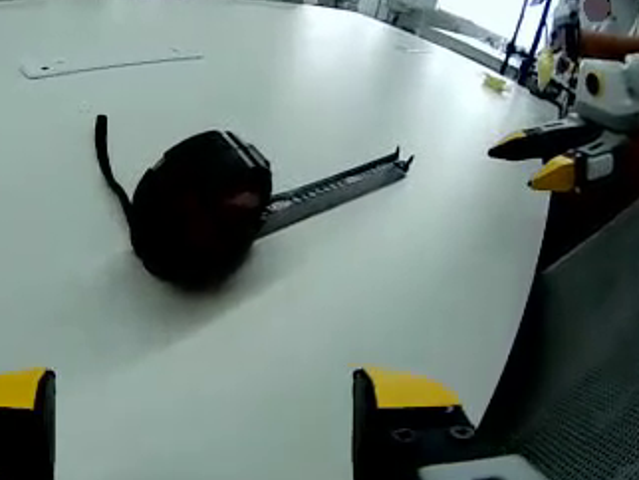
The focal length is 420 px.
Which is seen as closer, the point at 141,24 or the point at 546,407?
the point at 546,407

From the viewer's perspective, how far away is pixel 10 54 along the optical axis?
441mm

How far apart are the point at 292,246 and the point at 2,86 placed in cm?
39.8

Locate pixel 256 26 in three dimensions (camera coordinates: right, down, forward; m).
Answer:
(-0.140, -0.536, 0.947)

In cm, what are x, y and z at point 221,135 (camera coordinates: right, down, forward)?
(-5.6, -6.0, 23.0)

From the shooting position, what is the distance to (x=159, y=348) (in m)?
0.209

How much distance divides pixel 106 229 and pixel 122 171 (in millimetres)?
77

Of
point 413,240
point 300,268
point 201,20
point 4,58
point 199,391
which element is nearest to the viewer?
point 199,391

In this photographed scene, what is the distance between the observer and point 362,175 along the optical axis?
0.414 m

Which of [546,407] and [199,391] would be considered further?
[546,407]

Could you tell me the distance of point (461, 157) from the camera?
59.5cm

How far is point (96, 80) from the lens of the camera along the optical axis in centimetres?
44.2

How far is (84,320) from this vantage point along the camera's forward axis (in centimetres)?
20.3

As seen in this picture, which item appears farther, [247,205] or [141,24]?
[141,24]

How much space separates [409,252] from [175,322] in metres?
0.209

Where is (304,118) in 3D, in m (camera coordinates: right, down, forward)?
(-0.017, -0.157, 0.524)

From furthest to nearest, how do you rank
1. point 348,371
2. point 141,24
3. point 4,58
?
1. point 141,24
2. point 4,58
3. point 348,371

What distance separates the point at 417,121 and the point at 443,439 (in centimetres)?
65.1

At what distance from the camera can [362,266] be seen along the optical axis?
0.322 metres

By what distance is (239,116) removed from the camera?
1.545 feet

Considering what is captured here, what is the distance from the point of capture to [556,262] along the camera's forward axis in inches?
15.76

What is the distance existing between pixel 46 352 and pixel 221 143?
5.95 inches

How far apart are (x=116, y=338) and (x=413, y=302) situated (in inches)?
8.18
